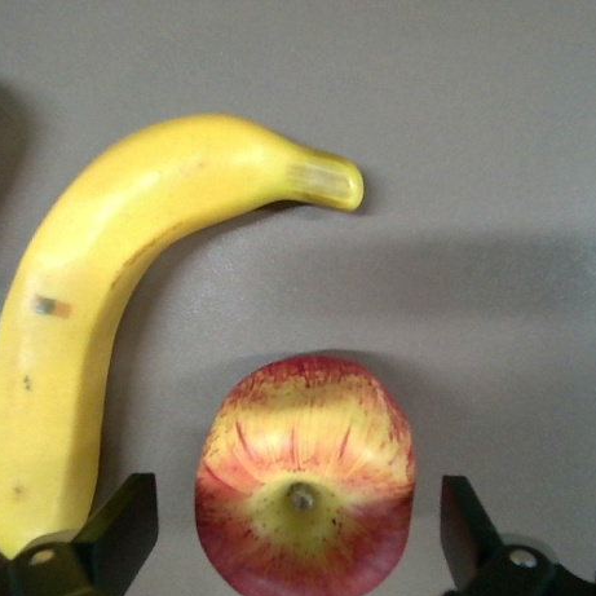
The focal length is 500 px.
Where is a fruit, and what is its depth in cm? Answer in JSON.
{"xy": [307, 471], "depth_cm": 13.4}
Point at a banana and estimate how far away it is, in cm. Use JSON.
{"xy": [186, 173], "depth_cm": 16.1}
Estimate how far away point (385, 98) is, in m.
0.188
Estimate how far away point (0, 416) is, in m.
0.166
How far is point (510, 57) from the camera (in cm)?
18.5
